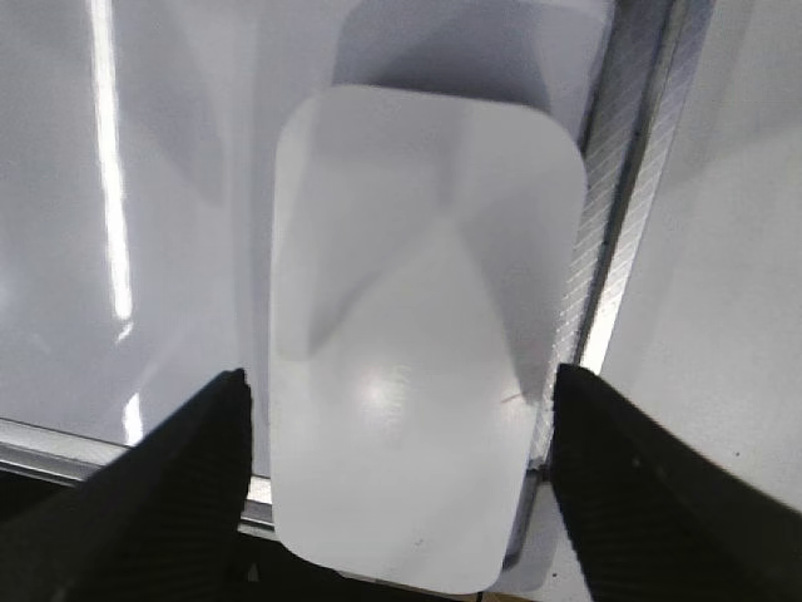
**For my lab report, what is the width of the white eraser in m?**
About 0.061 metres

